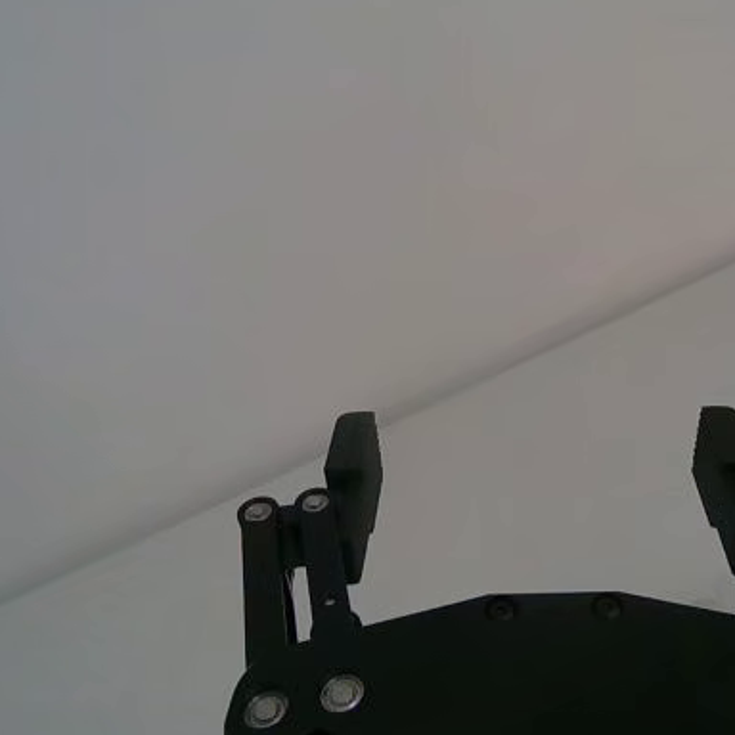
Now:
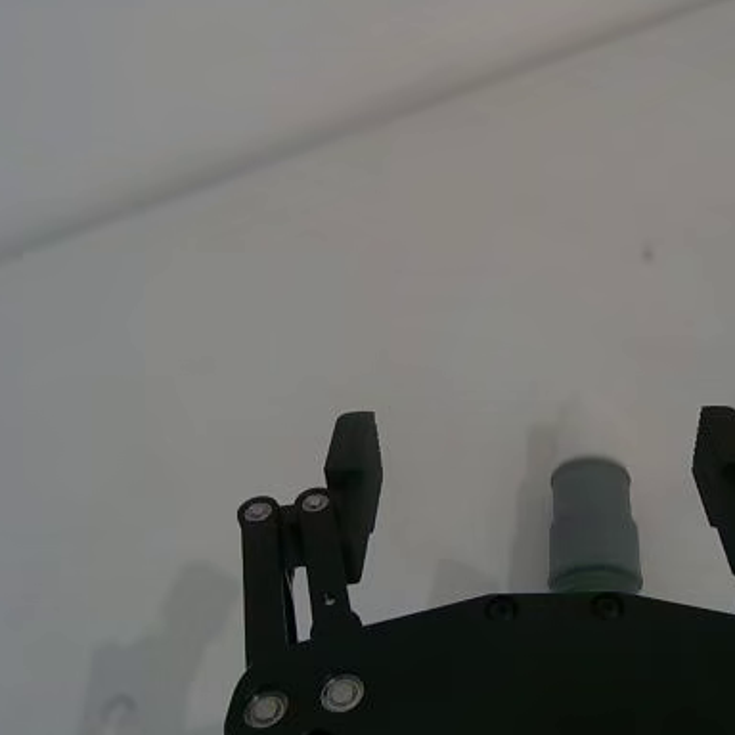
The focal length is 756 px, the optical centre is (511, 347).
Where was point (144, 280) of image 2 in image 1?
hidden
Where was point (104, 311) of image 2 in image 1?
hidden
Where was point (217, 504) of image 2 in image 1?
hidden
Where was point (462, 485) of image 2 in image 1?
hidden
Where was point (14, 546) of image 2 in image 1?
hidden
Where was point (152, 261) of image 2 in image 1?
hidden
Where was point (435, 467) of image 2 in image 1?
hidden
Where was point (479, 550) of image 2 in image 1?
hidden
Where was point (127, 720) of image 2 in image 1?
out of view
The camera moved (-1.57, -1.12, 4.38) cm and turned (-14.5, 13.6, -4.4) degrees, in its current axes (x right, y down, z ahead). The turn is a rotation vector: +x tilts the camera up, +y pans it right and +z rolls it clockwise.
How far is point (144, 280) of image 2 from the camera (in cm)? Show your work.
Same point in image 1: hidden, so can't triangulate
Estimated depth ≈ 37.1 cm
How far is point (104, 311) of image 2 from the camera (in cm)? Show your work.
Same point in image 1: hidden, so can't triangulate
Estimated depth ≈ 35.4 cm
